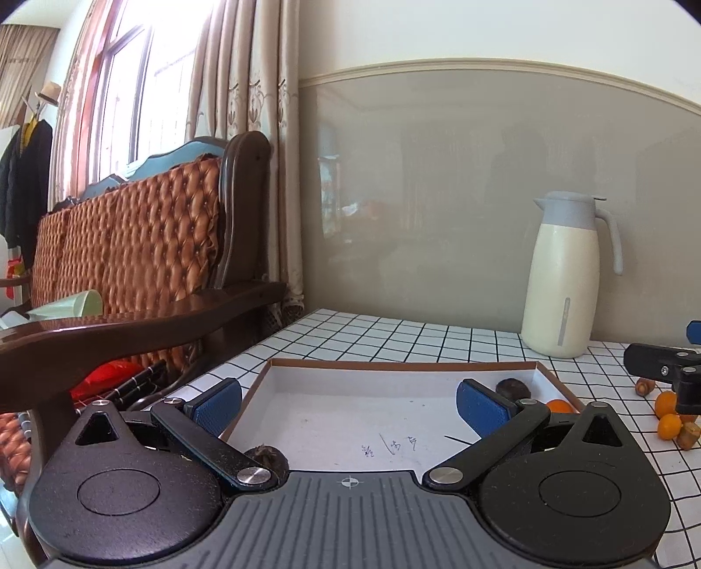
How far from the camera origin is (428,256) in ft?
2.156

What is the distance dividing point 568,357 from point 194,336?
60.9 centimetres

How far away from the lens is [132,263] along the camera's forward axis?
696 millimetres

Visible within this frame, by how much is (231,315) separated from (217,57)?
0.694 m

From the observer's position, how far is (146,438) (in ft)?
0.256

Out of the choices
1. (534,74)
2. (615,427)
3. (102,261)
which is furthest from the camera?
(102,261)

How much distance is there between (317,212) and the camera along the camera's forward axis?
72.9 centimetres

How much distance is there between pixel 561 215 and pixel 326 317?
0.489 metres

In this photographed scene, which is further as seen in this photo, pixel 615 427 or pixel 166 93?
pixel 166 93

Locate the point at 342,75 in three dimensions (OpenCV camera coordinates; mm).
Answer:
(-17, -528, 626)

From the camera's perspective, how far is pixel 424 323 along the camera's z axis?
0.643 metres

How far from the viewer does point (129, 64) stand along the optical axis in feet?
3.736

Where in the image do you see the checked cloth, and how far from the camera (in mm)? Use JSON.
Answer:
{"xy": [438, 337], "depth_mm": 572}

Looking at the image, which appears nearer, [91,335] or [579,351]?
[91,335]

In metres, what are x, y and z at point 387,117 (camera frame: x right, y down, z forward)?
(0.079, -0.397, 0.620)

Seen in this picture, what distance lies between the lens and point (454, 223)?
621 millimetres

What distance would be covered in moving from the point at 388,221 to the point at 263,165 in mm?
303

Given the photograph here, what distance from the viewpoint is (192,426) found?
78 mm
